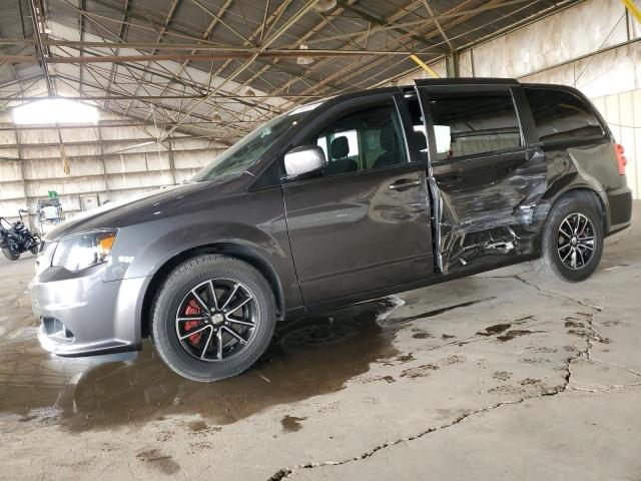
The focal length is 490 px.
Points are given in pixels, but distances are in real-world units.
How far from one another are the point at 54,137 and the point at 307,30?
19711mm

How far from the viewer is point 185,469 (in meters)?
2.04

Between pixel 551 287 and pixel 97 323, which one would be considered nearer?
pixel 97 323

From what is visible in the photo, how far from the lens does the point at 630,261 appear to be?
5.01 meters

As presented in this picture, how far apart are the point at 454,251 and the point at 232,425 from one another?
6.35 ft

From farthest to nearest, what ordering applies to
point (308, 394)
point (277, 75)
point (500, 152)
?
point (277, 75) → point (500, 152) → point (308, 394)

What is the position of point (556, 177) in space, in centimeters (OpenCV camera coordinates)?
(189, -50, 390)

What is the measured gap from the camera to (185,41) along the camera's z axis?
15.4m

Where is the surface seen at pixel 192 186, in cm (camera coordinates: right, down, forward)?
(-80, -33, 303)

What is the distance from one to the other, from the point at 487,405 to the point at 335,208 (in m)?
1.41

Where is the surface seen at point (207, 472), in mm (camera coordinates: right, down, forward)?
(-463, 953, 1995)

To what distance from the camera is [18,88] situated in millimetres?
22406

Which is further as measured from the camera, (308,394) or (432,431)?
(308,394)

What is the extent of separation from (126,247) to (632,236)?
20.6 feet

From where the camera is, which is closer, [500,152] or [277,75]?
[500,152]

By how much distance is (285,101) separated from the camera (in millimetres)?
21922

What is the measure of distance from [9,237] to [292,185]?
1218cm

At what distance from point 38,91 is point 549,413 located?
27.9 meters

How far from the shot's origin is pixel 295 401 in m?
2.58

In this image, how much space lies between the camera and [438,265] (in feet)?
11.2

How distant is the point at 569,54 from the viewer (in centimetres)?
1169

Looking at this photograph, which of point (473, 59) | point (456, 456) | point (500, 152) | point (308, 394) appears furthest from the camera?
point (473, 59)

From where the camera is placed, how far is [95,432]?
2.44m
